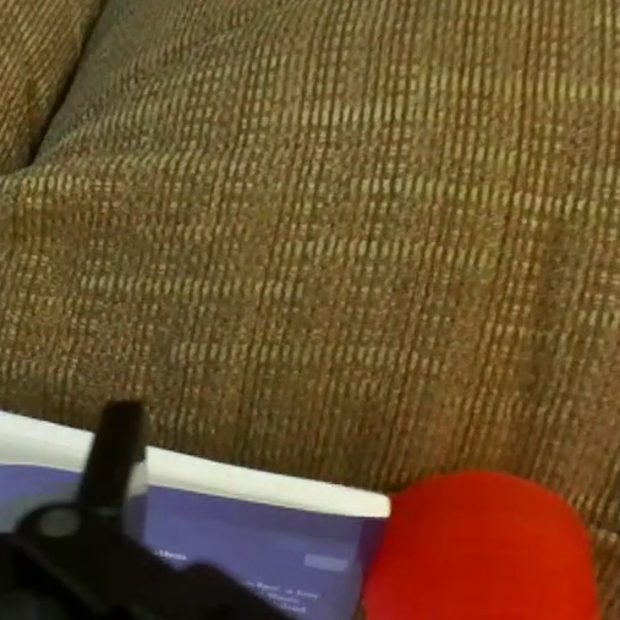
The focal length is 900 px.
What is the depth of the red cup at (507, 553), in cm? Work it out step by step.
True size: about 6.7 cm
Edges: (377, 553), (593, 553)
Size in pixels = 593 - 377 = 216 px
Distance from the camera = focal length * true size / size in pixels = 900 * 6.7 / 216 = 27.9 cm
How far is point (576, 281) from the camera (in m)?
0.286
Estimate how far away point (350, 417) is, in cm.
29.9
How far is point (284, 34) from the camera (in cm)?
33.2
